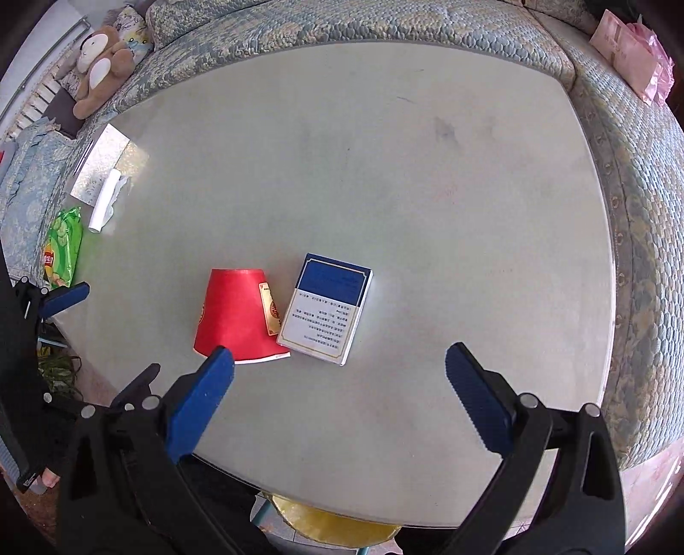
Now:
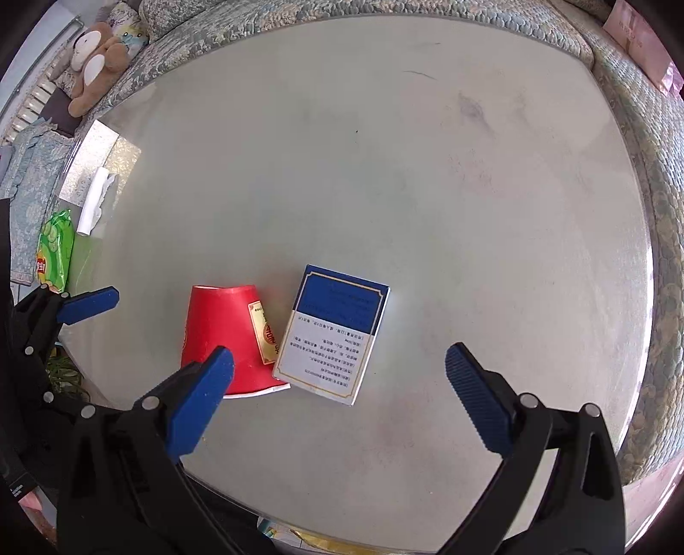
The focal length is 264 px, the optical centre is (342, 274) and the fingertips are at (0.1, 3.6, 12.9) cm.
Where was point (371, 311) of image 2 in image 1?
[357, 288]
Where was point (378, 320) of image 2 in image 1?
[363, 295]
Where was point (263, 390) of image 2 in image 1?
[267, 357]
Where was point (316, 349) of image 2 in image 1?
[313, 319]
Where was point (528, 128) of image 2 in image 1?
[495, 145]
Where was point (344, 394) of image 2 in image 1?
[336, 355]
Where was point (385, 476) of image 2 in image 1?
[371, 436]
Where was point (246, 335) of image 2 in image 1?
[256, 309]
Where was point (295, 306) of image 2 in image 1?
[297, 285]
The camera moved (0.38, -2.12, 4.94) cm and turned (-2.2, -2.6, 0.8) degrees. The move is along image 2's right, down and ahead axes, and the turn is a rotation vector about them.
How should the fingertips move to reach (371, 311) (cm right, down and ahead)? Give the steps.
In image 1: (357, 288)
Lens distortion: small
Corrected for the turn = (357, 288) rotated by (2.2, 2.6, -0.8) degrees = (369, 278)
Parallax in y = 278 - 311 = -33 px
Pixels from centre = 278 - 274 = 4 px
Depth = (focal length · move down - pixels from centre · move ahead) / parallax = (264 · (-2.12) - 4 · 4.94) / (-33) = (-559.68 - 19.76) / (-33) = -579.44 / (-33) = 17.6 cm
Right of the camera = (x - centre x) · depth / focal length = (371 - 342) · 17.6 / 264 = 1.9 cm
Down from the camera = (y - centre y) · depth / focal length = (311 - 274) · 17.6 / 264 = 2.5 cm
From the fingertips = (right, down, depth) - fingertips = (1.9, 2.5, 17.6) - (0.1, 3.6, 12.9) = (1.8, -1.1, 4.7) cm
Between the fingers? no
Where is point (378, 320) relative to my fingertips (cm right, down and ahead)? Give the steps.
In image 1: (363, 295)
Lens distortion: small
Corrected for the turn = (363, 295) rotated by (2.2, 2.6, -0.8) degrees = (375, 285)
Parallax in y = 285 - 320 = -35 px
Pixels from centre = 285 - 274 = 11 px
Depth = (focal length · move down - pixels from centre · move ahead) / parallax = (264 · (-2.12) - 11 · 4.94) / (-35) = (-559.68 - 54.34) / (-35) = -614.02 / (-35) = 17.5 cm
Right of the camera = (x - centre x) · depth / focal length = (378 - 342) · 17.5 / 264 = 2.4 cm
Down from the camera = (y - centre y) · depth / focal length = (320 - 274) · 17.5 / 264 = 3.0 cm
From the fingertips = (right, down, depth) - fingertips = (2.4, 3.0, 17.5) - (0.1, 3.6, 12.9) = (2.3, -0.6, 4.6) cm
Between the fingers? no
